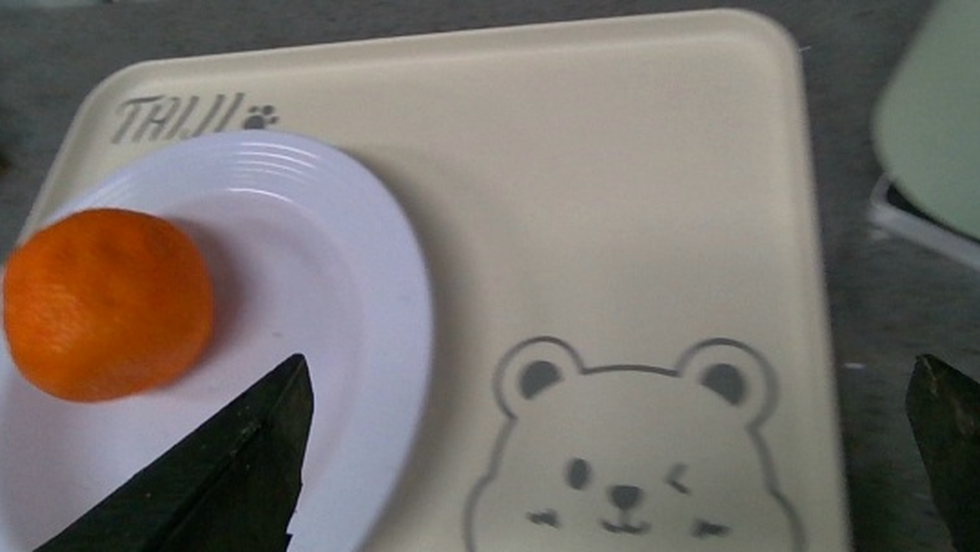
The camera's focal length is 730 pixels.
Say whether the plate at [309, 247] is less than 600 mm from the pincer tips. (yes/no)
yes
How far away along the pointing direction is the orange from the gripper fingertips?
134 mm
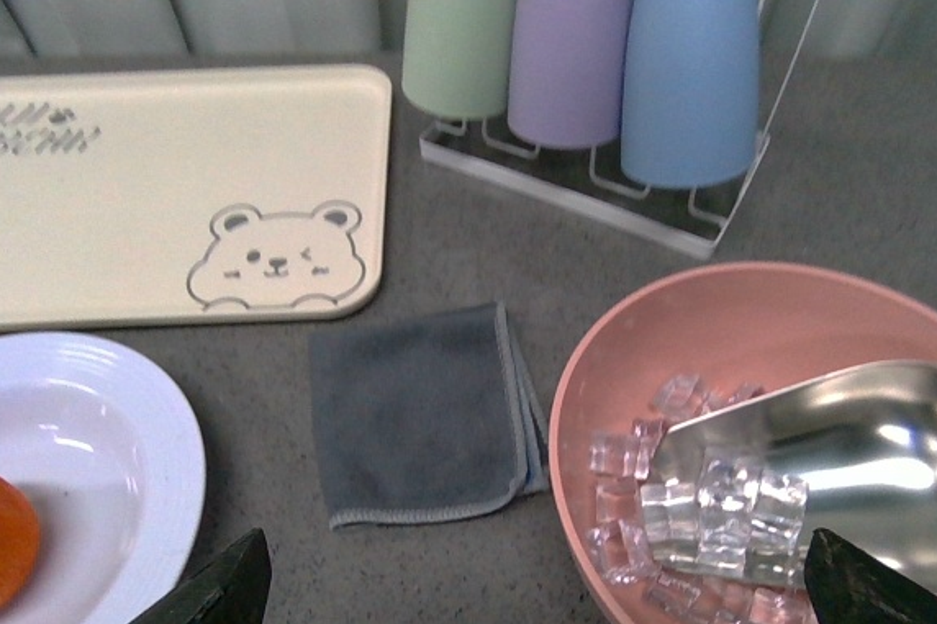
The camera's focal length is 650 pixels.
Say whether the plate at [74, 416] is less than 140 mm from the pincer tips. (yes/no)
no
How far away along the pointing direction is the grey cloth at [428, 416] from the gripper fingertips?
229 mm
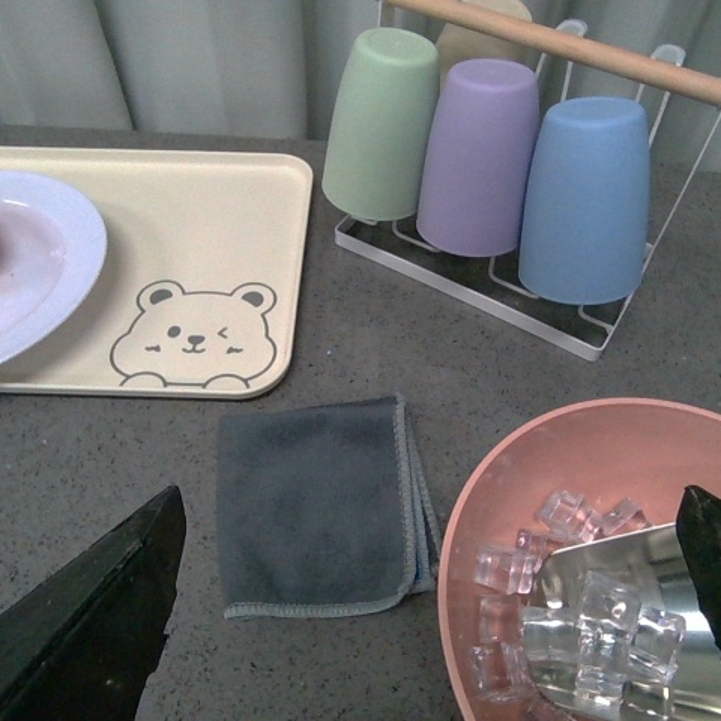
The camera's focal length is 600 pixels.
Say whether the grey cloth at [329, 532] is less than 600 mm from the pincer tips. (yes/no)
yes
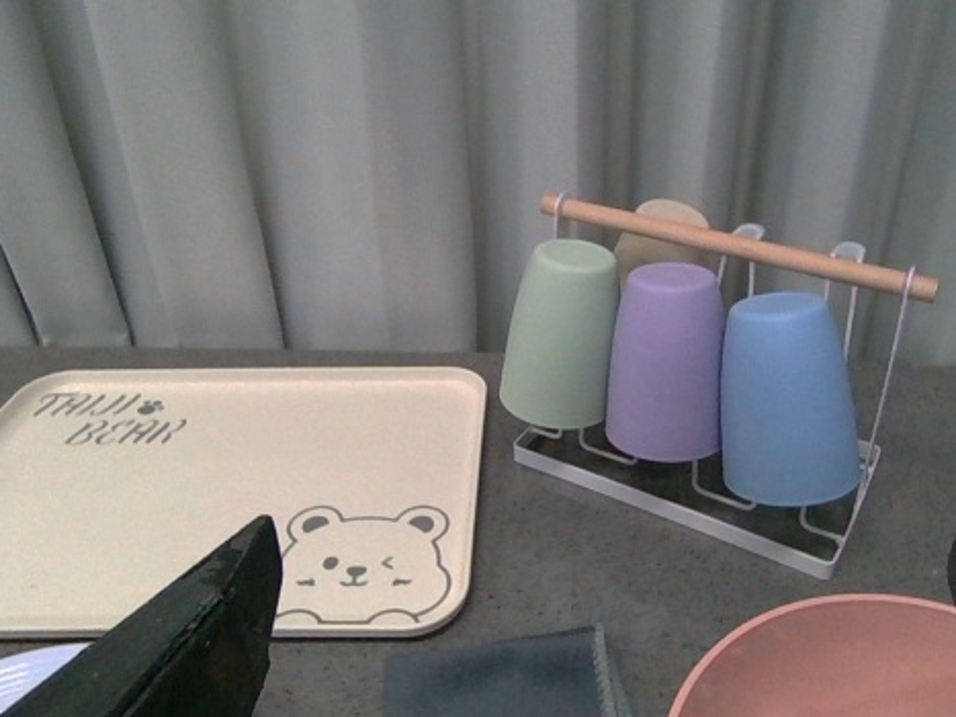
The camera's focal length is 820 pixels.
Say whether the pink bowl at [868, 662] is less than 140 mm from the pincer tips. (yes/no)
no
